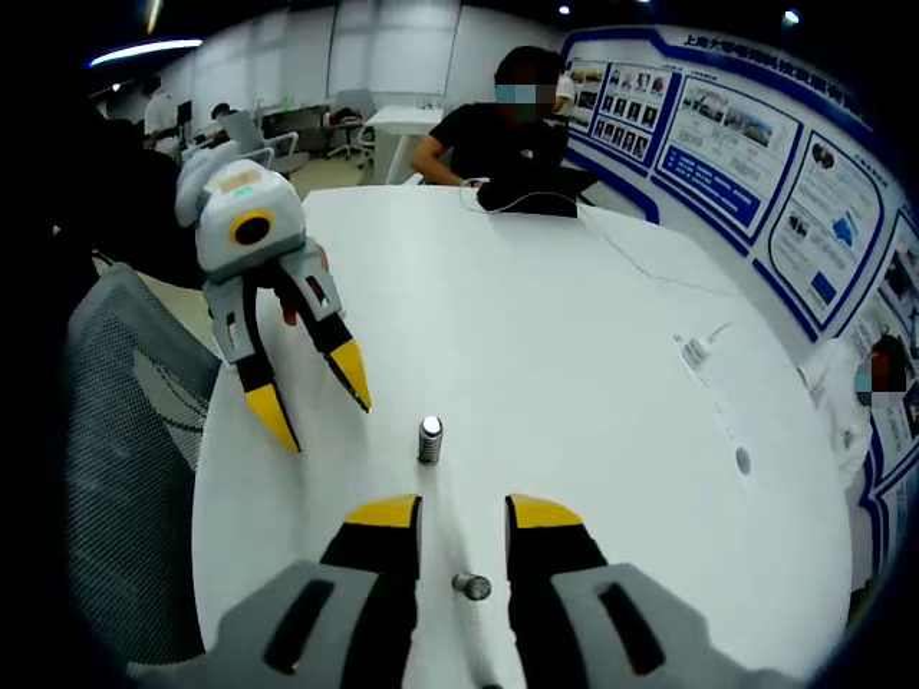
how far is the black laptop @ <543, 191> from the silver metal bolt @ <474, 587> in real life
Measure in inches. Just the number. 25.4
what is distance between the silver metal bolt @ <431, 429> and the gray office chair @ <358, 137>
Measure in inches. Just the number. 145.4
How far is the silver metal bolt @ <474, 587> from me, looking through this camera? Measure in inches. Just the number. 4.8
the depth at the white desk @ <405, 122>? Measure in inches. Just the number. 55.6
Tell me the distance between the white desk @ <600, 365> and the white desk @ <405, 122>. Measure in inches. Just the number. 73.2
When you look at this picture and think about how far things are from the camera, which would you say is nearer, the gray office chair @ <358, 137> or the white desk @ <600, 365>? white desk
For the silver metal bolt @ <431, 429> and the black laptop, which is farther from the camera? black laptop
